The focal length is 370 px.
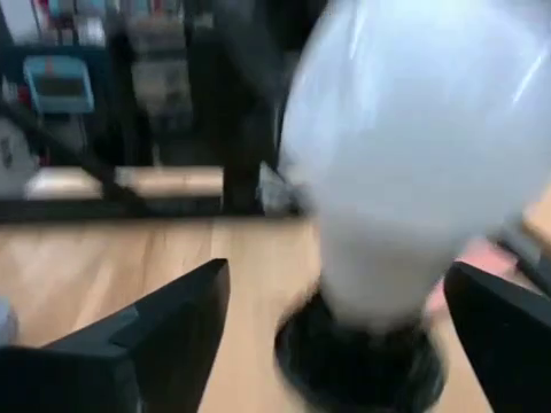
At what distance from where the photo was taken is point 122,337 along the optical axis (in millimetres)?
63

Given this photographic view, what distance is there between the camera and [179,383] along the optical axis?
0.247 ft

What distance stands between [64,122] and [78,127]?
0.09 m

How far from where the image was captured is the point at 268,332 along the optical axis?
385 millimetres

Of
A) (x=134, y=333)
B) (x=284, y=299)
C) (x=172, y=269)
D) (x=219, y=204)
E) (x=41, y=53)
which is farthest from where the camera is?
(x=41, y=53)

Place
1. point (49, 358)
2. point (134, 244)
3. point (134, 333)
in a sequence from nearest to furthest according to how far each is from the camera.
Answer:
1. point (49, 358)
2. point (134, 333)
3. point (134, 244)

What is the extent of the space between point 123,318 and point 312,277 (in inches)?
16.00

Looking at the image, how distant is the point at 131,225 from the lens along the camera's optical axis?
56.5 cm

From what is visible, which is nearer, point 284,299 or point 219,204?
point 284,299

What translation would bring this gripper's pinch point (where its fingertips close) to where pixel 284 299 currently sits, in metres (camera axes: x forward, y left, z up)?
(0.319, 0.008, -0.089)

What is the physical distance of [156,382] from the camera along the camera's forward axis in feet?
0.22

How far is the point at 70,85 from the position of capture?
2163 mm

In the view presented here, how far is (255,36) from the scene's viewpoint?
0.557 ft

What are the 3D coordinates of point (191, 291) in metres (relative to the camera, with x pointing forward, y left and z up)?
(0.082, 0.018, -0.019)

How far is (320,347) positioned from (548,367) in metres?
0.06

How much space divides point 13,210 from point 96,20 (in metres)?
2.09

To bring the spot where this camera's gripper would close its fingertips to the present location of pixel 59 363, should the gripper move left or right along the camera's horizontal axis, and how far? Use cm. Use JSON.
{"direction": "left", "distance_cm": 4.4}

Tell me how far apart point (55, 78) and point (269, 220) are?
2.10 meters

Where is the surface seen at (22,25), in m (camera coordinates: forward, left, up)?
(3.029, 1.960, 1.406)

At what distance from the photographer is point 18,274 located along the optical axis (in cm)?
46.7

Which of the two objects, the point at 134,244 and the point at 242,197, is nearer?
the point at 134,244

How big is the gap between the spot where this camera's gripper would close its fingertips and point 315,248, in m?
0.41

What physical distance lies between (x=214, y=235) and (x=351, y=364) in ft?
1.49

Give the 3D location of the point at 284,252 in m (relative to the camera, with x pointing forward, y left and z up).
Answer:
(0.506, -0.013, -0.063)

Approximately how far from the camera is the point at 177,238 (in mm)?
535

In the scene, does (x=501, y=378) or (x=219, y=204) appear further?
(x=219, y=204)

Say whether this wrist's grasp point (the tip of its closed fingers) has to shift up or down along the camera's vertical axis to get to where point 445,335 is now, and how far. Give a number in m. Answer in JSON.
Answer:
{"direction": "down", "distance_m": 0.118}
